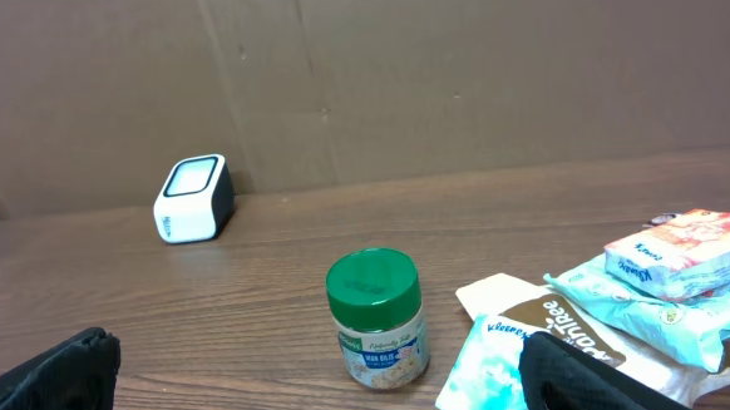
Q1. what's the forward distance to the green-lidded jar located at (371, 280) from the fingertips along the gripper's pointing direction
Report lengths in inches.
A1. The green-lidded jar located at (371, 280) is 6.3 inches ahead.

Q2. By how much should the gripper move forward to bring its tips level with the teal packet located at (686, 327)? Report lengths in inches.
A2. About 3.9 inches along the axis.

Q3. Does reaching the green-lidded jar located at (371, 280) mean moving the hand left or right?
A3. Easy: right.

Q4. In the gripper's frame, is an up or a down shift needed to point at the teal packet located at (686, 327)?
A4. For pointing at the teal packet located at (686, 327), the required vertical shift in the tool frame is down.

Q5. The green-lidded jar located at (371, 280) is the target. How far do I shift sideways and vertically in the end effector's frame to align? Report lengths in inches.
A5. The sideways and vertical offset from the gripper's axis to the green-lidded jar located at (371, 280) is 1.2 inches right and 3.7 inches down.

